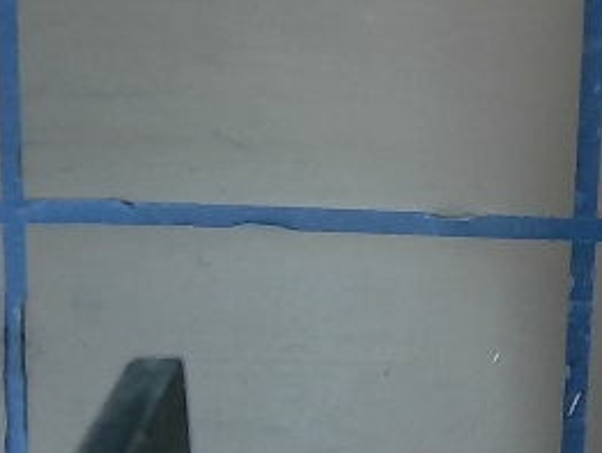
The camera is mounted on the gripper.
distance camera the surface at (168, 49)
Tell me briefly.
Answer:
17.4 in from the camera.
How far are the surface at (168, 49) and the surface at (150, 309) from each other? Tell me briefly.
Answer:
Around 4.3 in, point to point.
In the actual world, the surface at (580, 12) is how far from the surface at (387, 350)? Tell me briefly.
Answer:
About 6.3 in.
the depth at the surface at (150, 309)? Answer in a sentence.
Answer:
I'd say 18.5 in.
